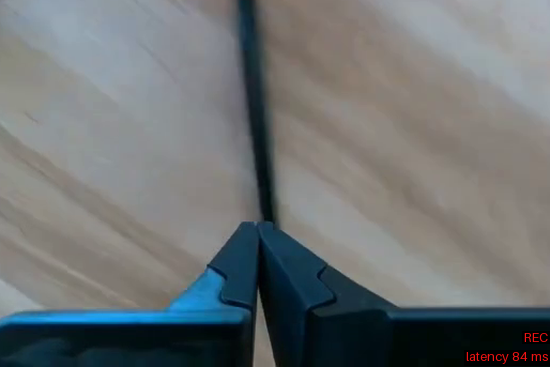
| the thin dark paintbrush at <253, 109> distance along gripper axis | 1.3 inches |
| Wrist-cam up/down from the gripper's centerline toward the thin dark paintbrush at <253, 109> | up |
